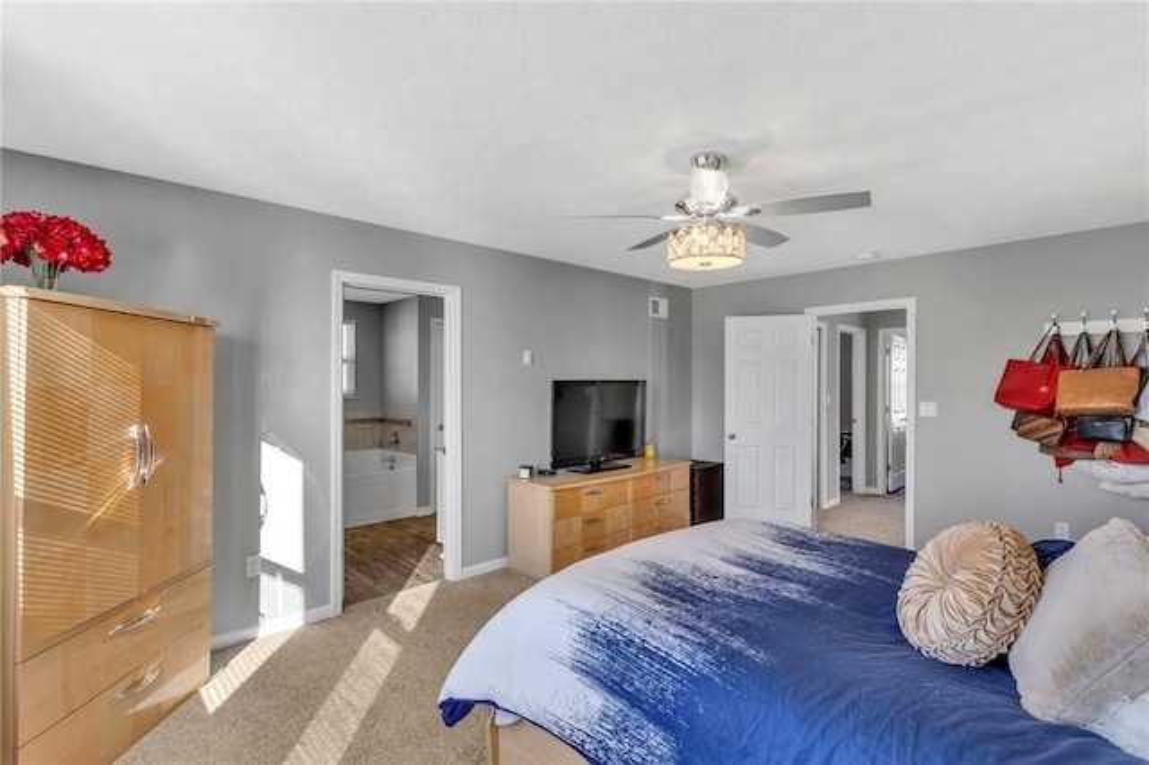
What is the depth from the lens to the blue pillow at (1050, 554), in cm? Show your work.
Edges: (1040, 569), (1074, 541)
Real size across the line of sight ~ 15.1 cm
Size in the image = sqrt((1074 - 1040)**2 + (569 - 541)**2) = 44 px
Focal length ~ 580 px
Distance = focal length * real size / size in the image = 580 * 15.1 / 44 = 199.0 cm
